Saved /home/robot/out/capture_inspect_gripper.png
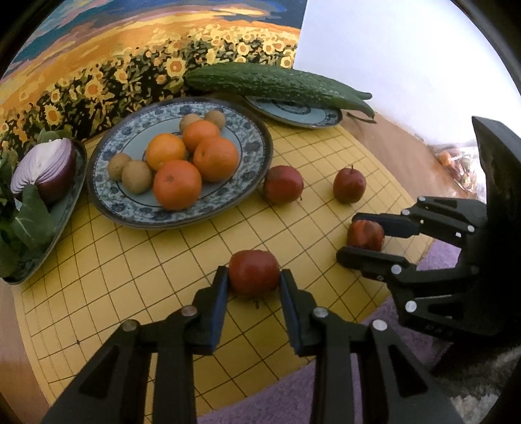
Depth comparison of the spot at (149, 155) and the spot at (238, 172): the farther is the spot at (238, 172).
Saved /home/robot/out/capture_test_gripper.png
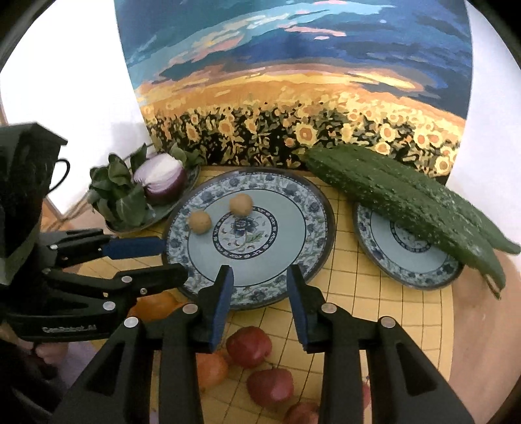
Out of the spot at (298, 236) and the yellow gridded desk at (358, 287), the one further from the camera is the spot at (298, 236).
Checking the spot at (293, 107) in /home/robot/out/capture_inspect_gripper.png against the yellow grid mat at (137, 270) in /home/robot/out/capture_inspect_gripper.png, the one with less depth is the yellow grid mat at (137, 270) in /home/robot/out/capture_inspect_gripper.png.
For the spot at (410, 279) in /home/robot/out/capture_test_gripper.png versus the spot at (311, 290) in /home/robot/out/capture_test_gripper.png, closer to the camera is the spot at (311, 290) in /home/robot/out/capture_test_gripper.png.
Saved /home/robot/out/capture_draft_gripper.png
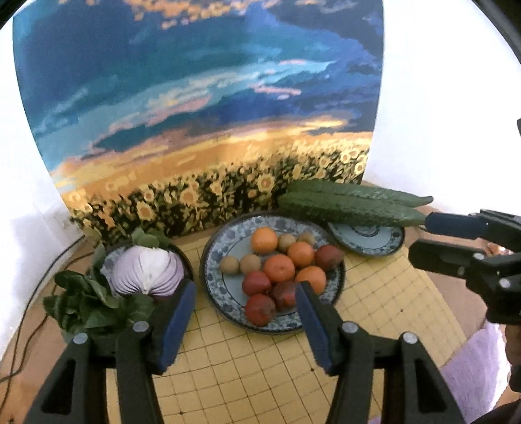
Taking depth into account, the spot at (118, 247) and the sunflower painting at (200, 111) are 20.0 cm apart.
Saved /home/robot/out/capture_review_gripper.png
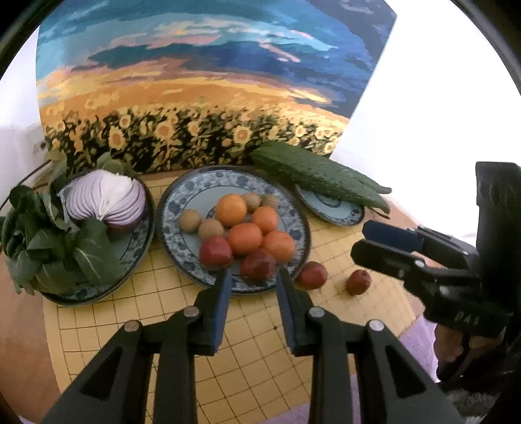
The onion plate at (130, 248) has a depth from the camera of 16.9 cm.
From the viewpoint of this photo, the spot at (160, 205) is 19.5 cm away.
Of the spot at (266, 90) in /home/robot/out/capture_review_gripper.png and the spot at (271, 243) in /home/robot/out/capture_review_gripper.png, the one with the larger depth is the spot at (266, 90) in /home/robot/out/capture_review_gripper.png.
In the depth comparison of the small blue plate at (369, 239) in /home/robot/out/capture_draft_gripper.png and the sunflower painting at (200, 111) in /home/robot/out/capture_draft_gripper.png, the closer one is the sunflower painting.
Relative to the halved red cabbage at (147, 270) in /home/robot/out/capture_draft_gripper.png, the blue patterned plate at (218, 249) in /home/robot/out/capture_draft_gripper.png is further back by 6.9 cm.
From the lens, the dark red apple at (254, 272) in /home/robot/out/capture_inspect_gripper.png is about 10.4 cm away.
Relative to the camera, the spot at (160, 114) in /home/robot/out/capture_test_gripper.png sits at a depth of 26.4 cm.
